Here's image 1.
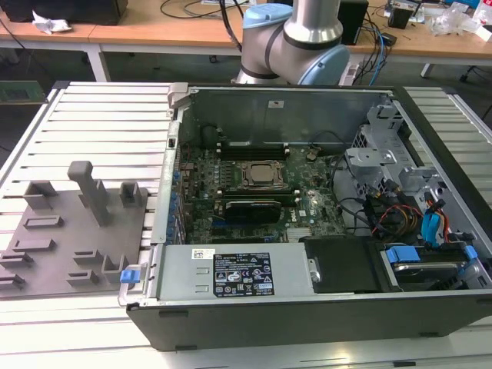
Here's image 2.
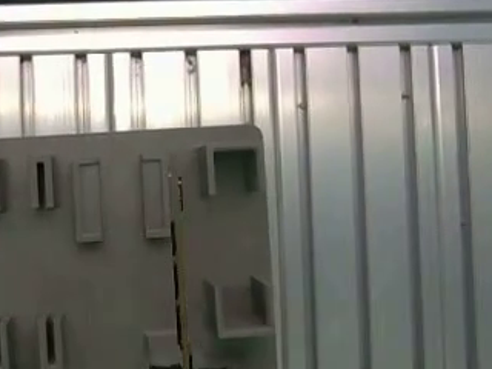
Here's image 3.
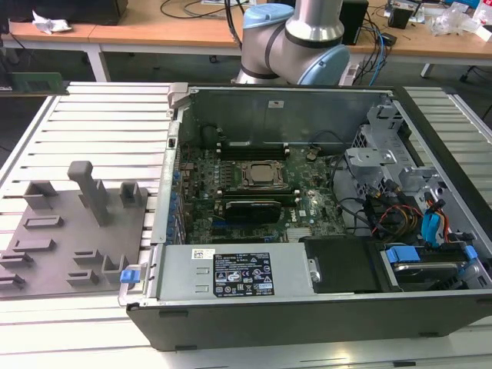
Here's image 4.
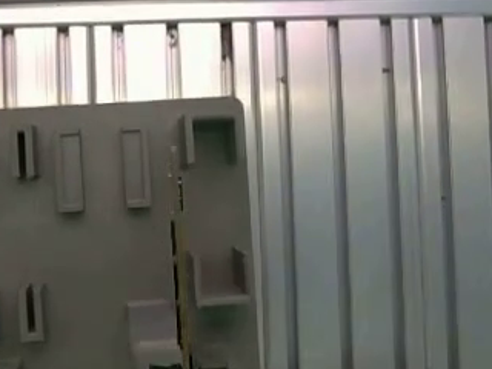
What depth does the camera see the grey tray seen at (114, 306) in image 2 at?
0.421 m
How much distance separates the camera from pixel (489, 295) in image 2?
0.481 m
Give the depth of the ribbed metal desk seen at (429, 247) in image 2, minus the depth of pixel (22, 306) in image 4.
0.080 m
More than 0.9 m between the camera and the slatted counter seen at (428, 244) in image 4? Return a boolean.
False
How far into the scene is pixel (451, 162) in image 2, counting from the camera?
0.476 m
